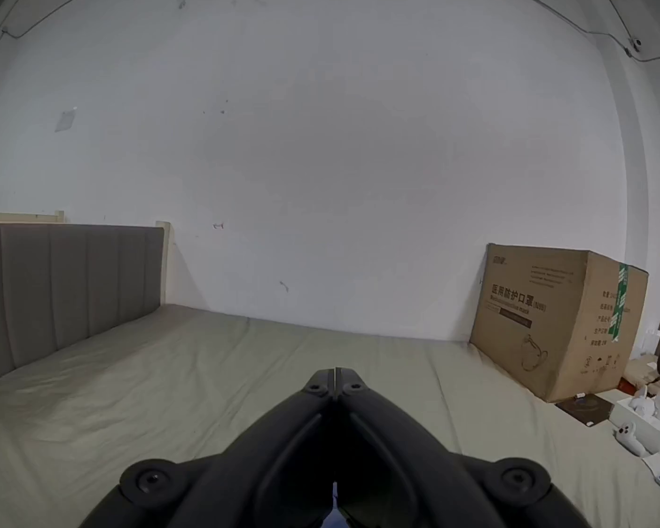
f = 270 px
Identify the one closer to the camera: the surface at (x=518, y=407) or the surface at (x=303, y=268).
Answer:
surface at (x=518, y=407)
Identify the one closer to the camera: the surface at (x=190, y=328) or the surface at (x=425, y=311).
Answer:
surface at (x=190, y=328)
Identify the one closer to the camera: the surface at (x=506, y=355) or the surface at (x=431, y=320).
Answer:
surface at (x=506, y=355)
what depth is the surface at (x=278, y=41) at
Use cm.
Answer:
104.2
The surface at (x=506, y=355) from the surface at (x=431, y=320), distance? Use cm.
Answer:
39.0
